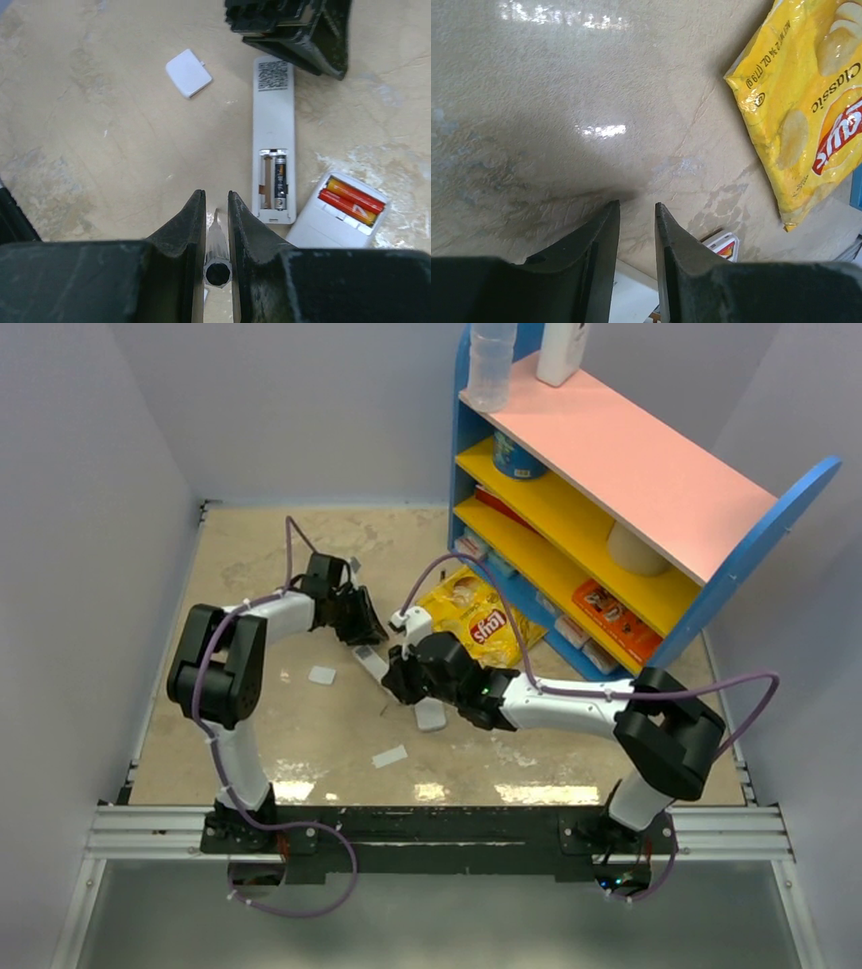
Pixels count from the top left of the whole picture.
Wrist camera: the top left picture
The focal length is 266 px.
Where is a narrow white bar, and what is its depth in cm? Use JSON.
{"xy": [273, 121], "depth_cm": 22.6}
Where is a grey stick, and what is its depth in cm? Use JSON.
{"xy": [219, 270], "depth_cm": 10.6}
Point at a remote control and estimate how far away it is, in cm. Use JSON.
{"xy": [313, 232], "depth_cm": 20.8}
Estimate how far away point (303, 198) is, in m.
0.230
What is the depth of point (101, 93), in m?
0.311
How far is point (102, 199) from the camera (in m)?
0.288
